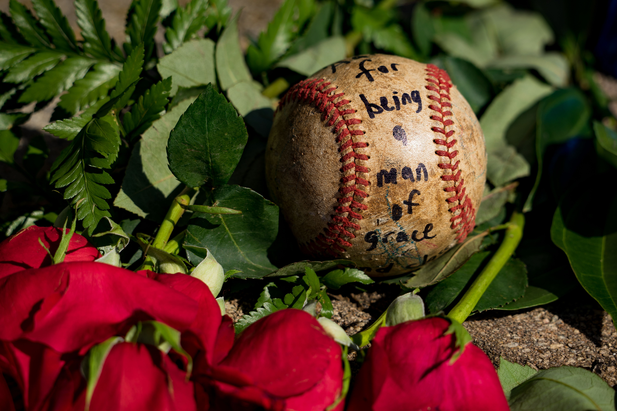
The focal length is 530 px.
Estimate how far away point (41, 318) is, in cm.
12.3
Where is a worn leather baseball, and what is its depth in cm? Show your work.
Location: (377, 163)
Edges: (280, 98), (471, 228)
Apparent size = sqrt((471 - 280)**2 + (228 - 98)**2) = 231 px
Physical size ~ 7.6 cm
Distance from the camera = focal length * physical size / apparent size = 530 * 7.6 / 231 = 17.4 cm
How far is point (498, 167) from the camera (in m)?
0.227
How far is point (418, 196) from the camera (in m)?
0.172
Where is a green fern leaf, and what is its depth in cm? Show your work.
Location: (87, 170)
Edges: (89, 234), (95, 118)
Apparent size = sqrt((95 - 89)**2 + (234 - 118)**2) = 116 px
Physical size ~ 3.6 cm
Distance from the camera = focal length * physical size / apparent size = 530 * 3.6 / 116 = 16.4 cm
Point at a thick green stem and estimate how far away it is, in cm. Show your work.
Location: (490, 269)
Edges: (456, 320), (524, 217)
Apparent size = sqrt((524 - 456)**2 + (320 - 217)**2) = 123 px
Physical size ~ 4.4 cm
Distance from the camera = focal length * physical size / apparent size = 530 * 4.4 / 123 = 19.0 cm
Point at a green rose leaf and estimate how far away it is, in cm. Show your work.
Location: (152, 170)
Edges: (139, 215), (181, 101)
Apparent size = sqrt((181 - 139)**2 + (215 - 101)**2) = 121 px
Physical size ~ 4.3 cm
Distance from the camera = focal length * physical size / apparent size = 530 * 4.3 / 121 = 18.8 cm
